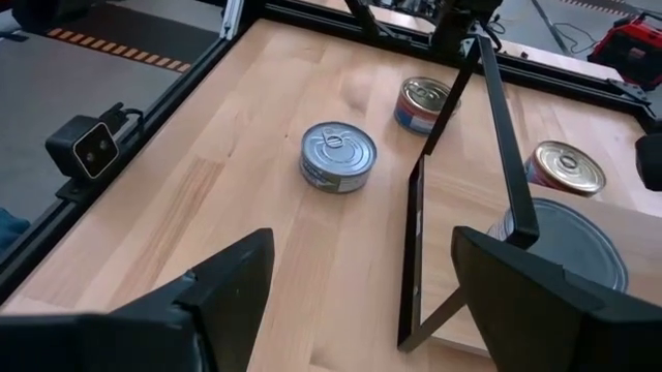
How wide is the silver lid at (338, 148), for grasping purposes?

Somewhere near 83 mm.

Find the distance between the silver lid at (338, 148) and the camera.

Maybe 377 mm.

how far is the blue-and-red-labelled tin at (424, 92) from the silver lid at (338, 148) in real life

Approximately 169 mm.

